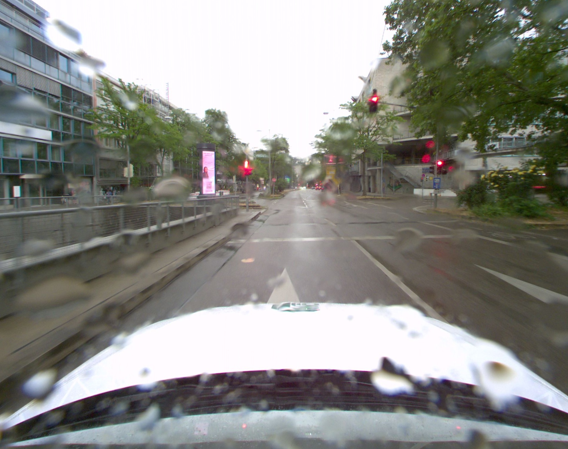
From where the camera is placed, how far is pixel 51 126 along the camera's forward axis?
2880 cm

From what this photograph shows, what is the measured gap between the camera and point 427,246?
733cm

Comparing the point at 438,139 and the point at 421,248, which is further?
the point at 438,139

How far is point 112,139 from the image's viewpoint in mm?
32302

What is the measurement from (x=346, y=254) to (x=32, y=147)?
31860mm

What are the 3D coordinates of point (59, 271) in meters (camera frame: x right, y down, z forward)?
(-3.09, 0.62, 4.19)

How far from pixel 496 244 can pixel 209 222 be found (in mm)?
9073

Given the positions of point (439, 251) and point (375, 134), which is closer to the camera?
point (439, 251)

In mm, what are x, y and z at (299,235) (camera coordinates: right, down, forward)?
(533, 342, 9689)

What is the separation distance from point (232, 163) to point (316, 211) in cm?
6321

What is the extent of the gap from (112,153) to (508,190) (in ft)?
117

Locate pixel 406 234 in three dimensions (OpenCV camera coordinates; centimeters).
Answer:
(405, 29, 953)

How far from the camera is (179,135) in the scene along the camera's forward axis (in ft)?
133

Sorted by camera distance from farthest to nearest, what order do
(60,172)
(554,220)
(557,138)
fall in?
1. (60,172)
2. (557,138)
3. (554,220)

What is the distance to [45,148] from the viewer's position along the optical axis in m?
27.6

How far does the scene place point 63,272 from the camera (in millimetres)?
4209

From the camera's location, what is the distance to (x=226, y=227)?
11.2m

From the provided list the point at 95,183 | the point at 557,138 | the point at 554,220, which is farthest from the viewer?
the point at 95,183

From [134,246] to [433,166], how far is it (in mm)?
45394

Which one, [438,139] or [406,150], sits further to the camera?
[406,150]

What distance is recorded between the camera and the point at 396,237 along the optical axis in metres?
8.67

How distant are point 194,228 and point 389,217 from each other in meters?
10.0

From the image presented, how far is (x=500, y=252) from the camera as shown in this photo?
6.45 metres
